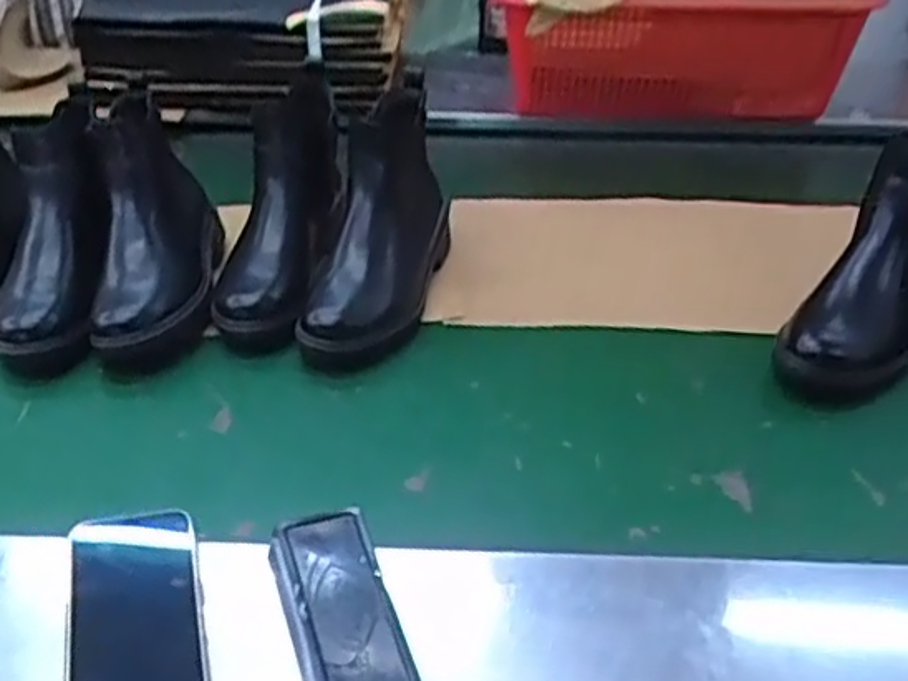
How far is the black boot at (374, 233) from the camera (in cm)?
86.6
